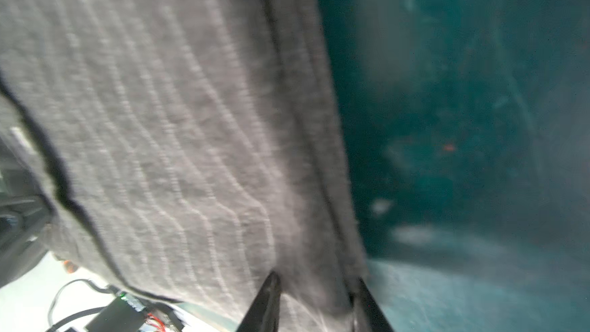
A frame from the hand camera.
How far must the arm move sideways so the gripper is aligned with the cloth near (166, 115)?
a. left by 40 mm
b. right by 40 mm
a. left by 40 mm
